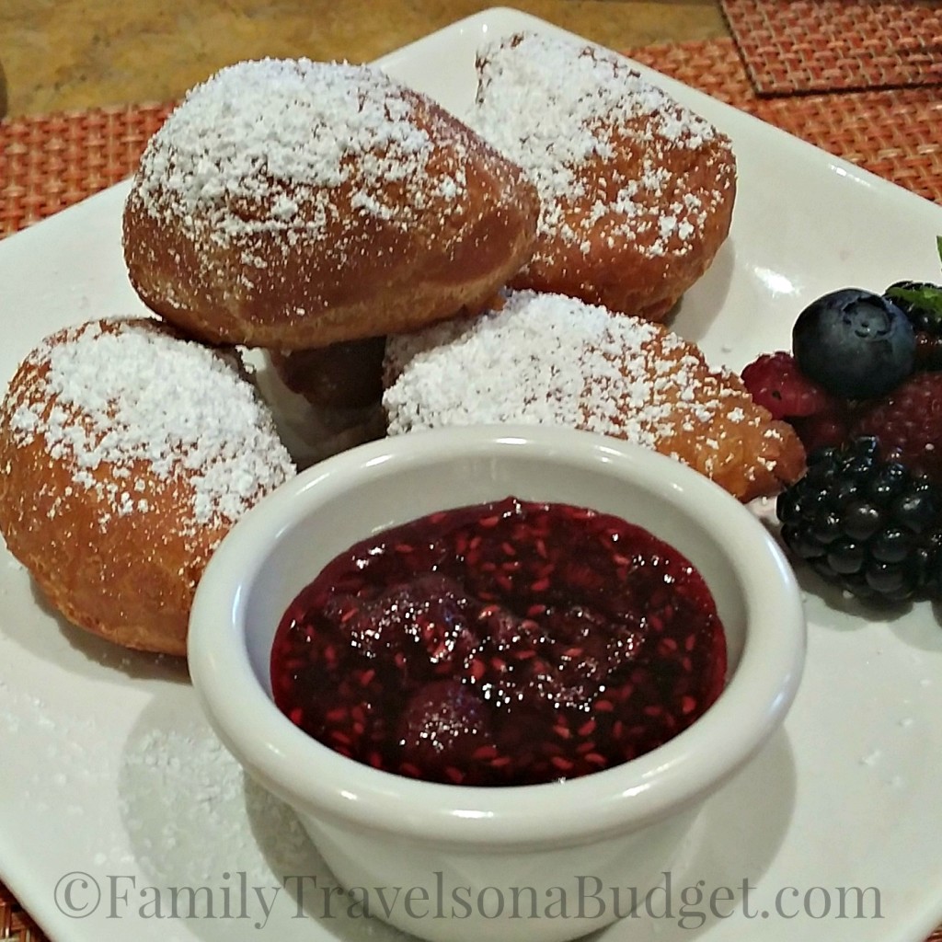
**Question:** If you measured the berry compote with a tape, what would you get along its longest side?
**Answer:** around 0.051 m

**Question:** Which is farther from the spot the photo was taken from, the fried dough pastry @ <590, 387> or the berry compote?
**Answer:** the fried dough pastry

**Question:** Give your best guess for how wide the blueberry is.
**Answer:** around 0.016 m

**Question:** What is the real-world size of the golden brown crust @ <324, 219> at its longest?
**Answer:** around 0.057 m

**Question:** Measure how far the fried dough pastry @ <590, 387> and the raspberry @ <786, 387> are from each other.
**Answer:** around 0.035 m

